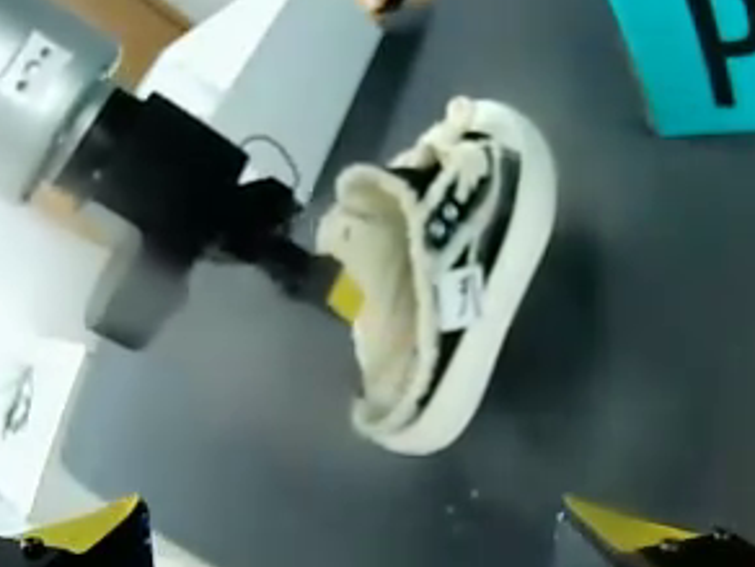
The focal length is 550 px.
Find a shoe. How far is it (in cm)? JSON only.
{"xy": [443, 229], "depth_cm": 30.9}
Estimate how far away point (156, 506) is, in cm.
50.2
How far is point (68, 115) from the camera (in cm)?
19.9
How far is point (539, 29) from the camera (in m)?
0.458
